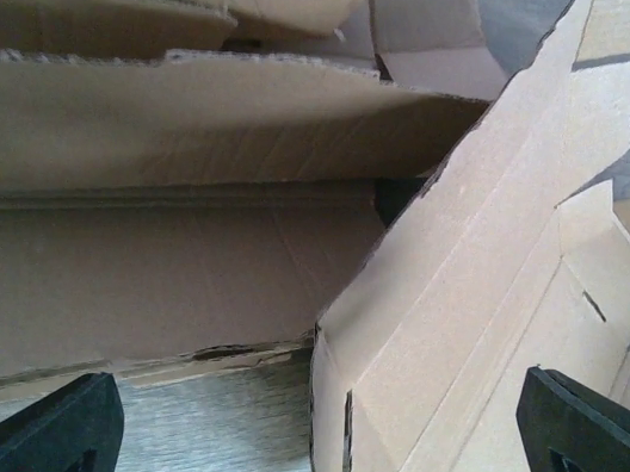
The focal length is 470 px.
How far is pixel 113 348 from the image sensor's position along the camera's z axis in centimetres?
12.3

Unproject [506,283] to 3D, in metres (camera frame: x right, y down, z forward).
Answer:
(0.097, 0.024, 0.235)

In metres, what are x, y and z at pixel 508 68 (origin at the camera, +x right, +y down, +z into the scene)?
(0.123, -0.106, 0.293)

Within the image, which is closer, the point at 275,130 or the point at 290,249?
the point at 275,130

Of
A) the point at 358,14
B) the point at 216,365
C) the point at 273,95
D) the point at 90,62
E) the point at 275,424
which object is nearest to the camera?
the point at 90,62

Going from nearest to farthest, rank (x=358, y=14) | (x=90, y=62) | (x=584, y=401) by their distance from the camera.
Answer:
(x=584, y=401) < (x=90, y=62) < (x=358, y=14)

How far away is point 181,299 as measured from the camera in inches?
5.52

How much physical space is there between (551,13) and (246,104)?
0.972 ft

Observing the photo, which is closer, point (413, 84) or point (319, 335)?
point (319, 335)

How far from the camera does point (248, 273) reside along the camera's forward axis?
15.8 centimetres

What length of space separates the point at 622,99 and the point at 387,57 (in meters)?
0.120

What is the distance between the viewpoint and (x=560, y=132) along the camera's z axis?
218 mm

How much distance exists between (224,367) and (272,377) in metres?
0.038

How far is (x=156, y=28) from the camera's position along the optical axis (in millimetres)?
128

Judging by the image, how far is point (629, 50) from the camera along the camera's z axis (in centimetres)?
20.0

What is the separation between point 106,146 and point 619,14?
0.658ft

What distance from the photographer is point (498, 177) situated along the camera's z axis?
6.41 inches

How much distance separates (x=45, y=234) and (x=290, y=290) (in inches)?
3.07

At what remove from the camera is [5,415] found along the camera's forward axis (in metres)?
0.151

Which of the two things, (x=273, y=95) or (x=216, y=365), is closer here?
(x=273, y=95)

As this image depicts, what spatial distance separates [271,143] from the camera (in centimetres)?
14.7

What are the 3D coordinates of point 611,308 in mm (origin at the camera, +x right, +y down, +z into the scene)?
(209, 51, 327)

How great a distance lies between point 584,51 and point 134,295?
0.203 m
